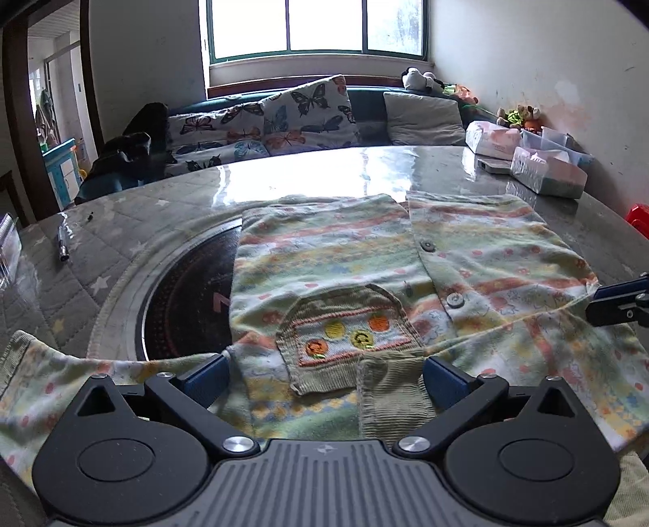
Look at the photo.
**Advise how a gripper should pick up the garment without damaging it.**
Pinch a layer of fabric gently at a shoulder or hem, away from the buttons, and lift slowly.

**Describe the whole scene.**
A pastel patterned shirt with a pocket lies spread out on a shiny table, with black gripper parts in the foreground. Behind it are a dark sofa with butterfly-print cushions, a window and some plush toys. Tissue packs and a clear plastic container sit at the far right of the table.

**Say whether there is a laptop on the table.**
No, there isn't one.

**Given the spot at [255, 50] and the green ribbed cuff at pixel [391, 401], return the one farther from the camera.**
the spot at [255, 50]

